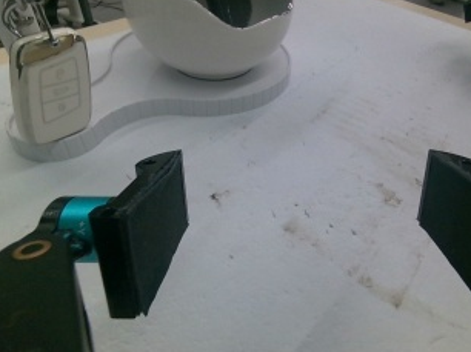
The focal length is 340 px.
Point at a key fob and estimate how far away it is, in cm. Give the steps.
Pixel: (48, 63)
Opposite edges: (45, 33), (56, 138)
Span in the image = √((56 − 45)² + (138 − 33)²) = 106 px
Actual span ≈ 6.2 cm
Distance = focal length × actual span / span in the image = 340 × 6.2 / 106 = 19.9 cm
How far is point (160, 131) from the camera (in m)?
0.249
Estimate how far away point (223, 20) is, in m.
0.240
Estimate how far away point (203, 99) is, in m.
0.263
